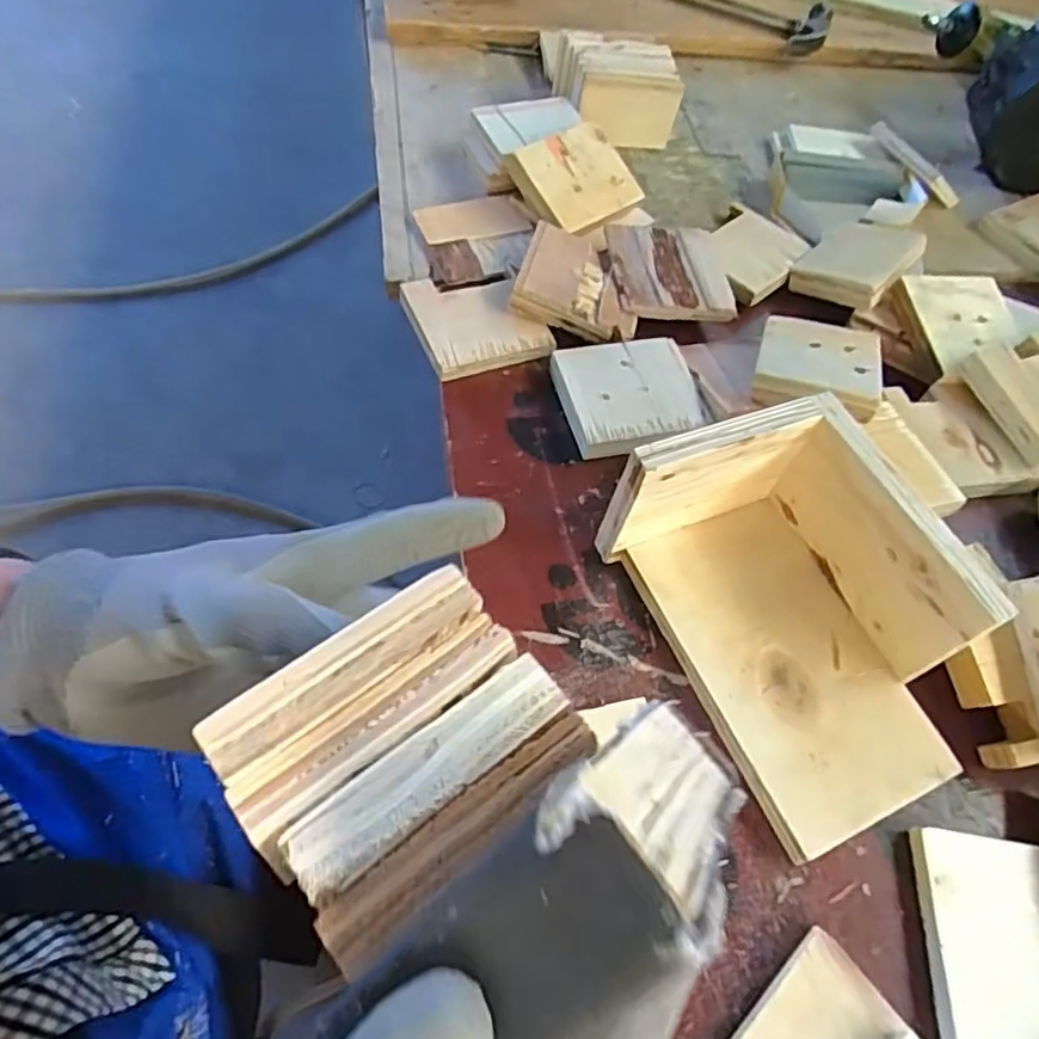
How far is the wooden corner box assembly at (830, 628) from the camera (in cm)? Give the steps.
Opposite edges: (696, 429), (928, 794)
Actual size ≈ 21.7 cm
Size in the image = √((928 − 696)² + (794 − 429)²) = 432 px
Focal length ≈ 710 px
Distance = focal length × actual size / size in the image = 710 × 21.7 / 432 = 35.7 cm
